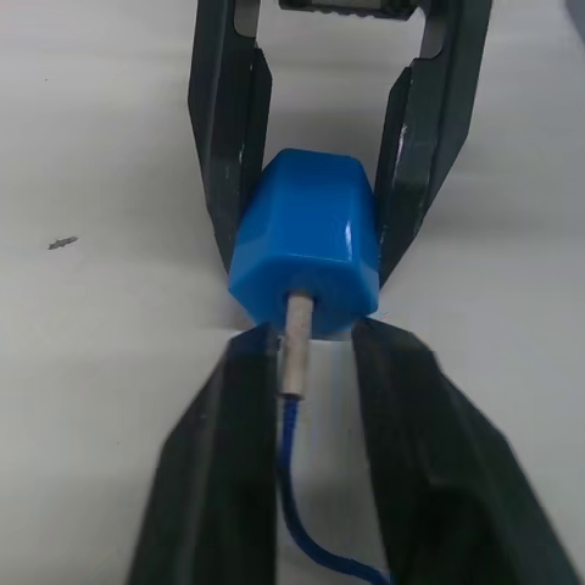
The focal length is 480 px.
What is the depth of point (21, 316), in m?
0.12
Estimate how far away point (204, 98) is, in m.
0.10
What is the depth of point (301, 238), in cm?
9.1
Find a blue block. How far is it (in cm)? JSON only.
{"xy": [306, 234], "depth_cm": 9.2}
